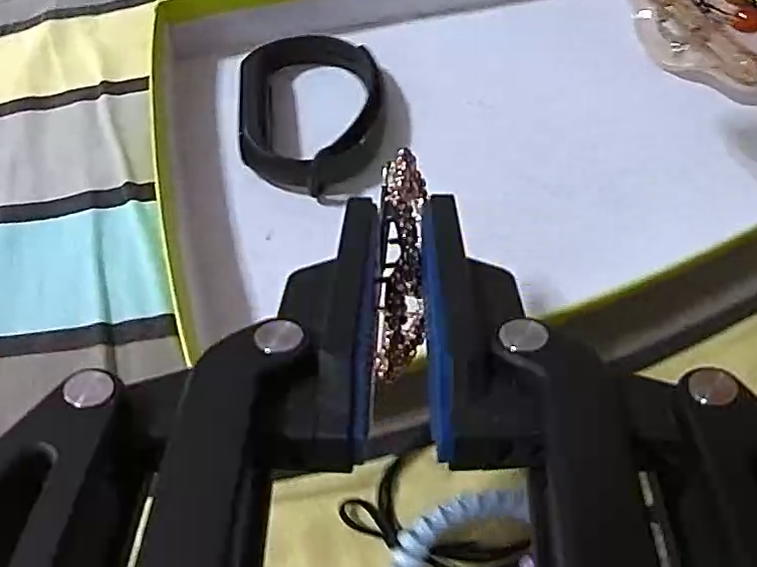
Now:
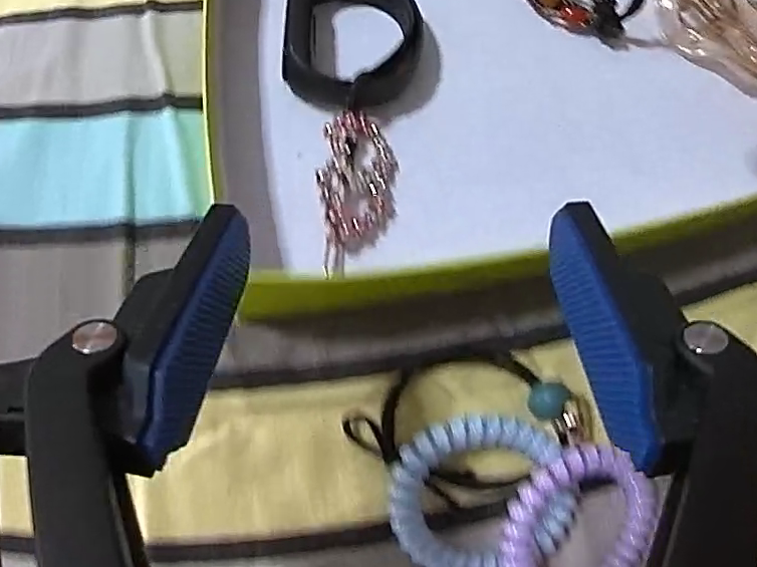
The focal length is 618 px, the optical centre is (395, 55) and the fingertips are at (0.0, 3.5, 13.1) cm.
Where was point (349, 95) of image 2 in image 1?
[311, 175]
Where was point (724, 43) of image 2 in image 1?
[709, 52]
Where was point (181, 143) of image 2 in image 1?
[147, 235]
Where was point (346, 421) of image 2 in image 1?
[342, 507]
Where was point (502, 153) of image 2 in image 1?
[481, 210]
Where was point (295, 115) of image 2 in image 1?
[259, 195]
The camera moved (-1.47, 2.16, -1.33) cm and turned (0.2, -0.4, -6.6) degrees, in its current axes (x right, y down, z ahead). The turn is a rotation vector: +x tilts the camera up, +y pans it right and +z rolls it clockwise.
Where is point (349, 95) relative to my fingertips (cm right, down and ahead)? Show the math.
Match in image 1: (311, 175)
Lens distortion: small
With the camera's turn undone = (311, 175) rotated by (-0.2, 0.4, 6.6) degrees = (302, 167)
Disparity in y = 167 - 95 = 72 px
Pixels from centre = 167 - 55 = 112 px
Depth = (focal length * move down - pixels from centre * move ahead) / disparity = (618 * 2.16 - 112 * (-1.33)) / 72 = (1334.88 - (-148.96)) / 72 = 1483.84 / 72 = 20.6 cm
Right of the camera = (x - centre x) * depth / focal length = (349 - 395) * 20.6 / 618 = -1.5 cm
Down from the camera = (y - centre y) * depth / focal length = (95 - 55) * 20.6 / 618 = 1.3 cm
Offset = (right, down, depth) - fingertips = (-1.5, 1.3, 20.6) - (0.0, 3.5, 13.1) = (-1.5, -2.2, 7.5) cm
Between the fingers? no
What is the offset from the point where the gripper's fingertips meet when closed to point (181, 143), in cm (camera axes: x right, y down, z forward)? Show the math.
Match in image 1: (147, 235)
Lens distortion: too large to triangulate
Depth by eye ≈ 20.8 cm
Right of the camera ≈ -7.6 cm
Down from the camera ≈ 3.1 cm
Offset = (right, down, depth) - fingertips = (-7.6, 3.1, 20.8) - (0.0, 3.5, 13.1) = (-7.6, -0.4, 7.7) cm
Between the fingers? no
